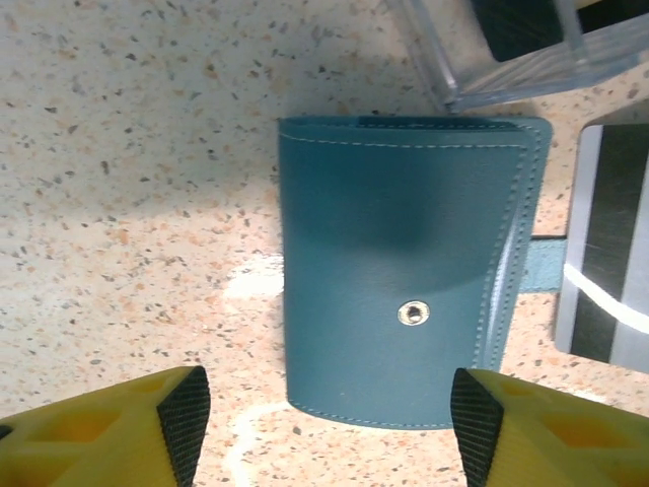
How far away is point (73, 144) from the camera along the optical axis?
0.409ft

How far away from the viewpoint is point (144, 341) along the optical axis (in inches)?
6.12

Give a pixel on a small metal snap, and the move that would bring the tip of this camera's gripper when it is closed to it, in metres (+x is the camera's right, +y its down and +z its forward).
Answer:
(413,314), offset (0.026, -0.013, 0.027)

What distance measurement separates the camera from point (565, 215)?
0.136 m

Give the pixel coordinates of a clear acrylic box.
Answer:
(527,51)

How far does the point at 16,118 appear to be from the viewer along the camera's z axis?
12.1cm

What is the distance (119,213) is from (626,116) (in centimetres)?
16.8

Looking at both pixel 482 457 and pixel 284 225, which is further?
pixel 284 225

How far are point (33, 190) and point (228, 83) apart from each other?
0.076 m

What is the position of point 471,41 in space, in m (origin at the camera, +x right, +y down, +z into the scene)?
(0.043, -0.059, 0.114)

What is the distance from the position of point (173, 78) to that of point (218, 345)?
0.098m

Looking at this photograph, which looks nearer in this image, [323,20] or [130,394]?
[130,394]

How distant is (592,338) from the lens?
0.482ft

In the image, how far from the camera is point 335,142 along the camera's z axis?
10.4 cm

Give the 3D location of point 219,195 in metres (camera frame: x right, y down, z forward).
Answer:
(-0.035, -0.016, 0.132)

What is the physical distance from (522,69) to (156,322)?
0.153 m

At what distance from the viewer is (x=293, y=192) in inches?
4.49

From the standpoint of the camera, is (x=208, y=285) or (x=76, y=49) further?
(x=208, y=285)

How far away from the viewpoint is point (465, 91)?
0.119 metres
